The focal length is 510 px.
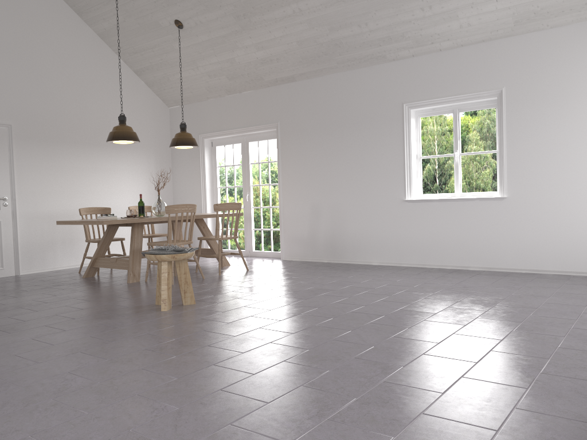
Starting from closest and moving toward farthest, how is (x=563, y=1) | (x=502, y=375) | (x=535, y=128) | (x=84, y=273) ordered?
1. (x=502, y=375)
2. (x=563, y=1)
3. (x=535, y=128)
4. (x=84, y=273)

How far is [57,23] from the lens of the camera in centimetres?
746

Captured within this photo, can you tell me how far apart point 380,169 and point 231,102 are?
2.92 metres

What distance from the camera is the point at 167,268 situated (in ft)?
14.2

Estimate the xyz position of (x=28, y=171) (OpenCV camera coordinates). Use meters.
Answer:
(-3.70, -0.69, 7.12)

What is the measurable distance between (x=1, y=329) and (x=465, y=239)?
4.86m

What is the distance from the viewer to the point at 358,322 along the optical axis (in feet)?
12.1

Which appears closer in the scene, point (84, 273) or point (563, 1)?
point (563, 1)

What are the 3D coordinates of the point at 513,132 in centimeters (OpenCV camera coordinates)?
(247, -98, 570)

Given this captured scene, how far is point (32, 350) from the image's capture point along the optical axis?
3.24m

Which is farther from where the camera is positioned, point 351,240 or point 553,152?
point 351,240

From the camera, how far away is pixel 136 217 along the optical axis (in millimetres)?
6366

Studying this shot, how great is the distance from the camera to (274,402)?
2265 millimetres

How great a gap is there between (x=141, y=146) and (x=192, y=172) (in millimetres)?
954

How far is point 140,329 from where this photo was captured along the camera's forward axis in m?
3.68

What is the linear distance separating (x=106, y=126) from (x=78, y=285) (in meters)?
3.17

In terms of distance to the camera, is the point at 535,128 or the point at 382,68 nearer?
the point at 535,128

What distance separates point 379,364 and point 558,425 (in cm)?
96

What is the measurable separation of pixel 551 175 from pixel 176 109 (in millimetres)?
6179

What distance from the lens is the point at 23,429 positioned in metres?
2.07

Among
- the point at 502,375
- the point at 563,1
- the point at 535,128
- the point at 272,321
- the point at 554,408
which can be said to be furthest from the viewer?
the point at 535,128

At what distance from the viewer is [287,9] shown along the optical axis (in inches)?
250

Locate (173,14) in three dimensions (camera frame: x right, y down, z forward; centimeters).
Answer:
(-166, -286, 705)
